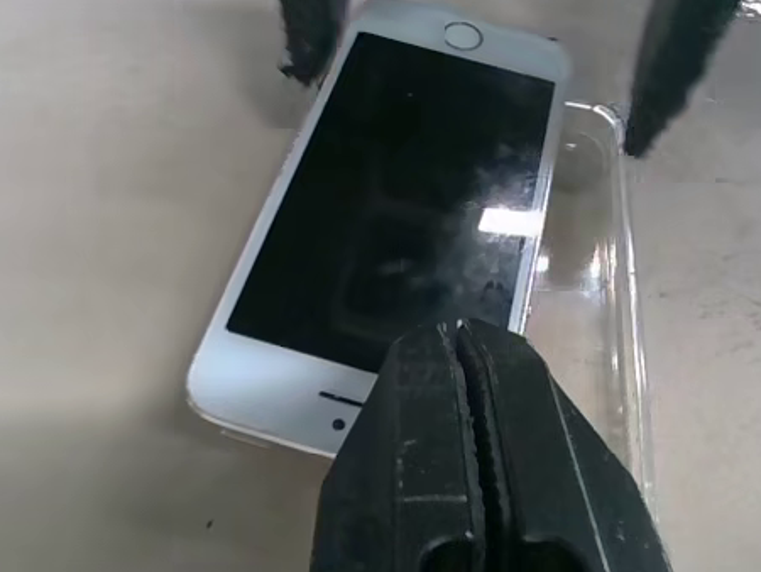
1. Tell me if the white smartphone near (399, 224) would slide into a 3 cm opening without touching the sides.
nope
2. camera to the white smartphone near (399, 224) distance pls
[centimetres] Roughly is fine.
From the lens, the white smartphone near (399, 224) is about 13 cm away.
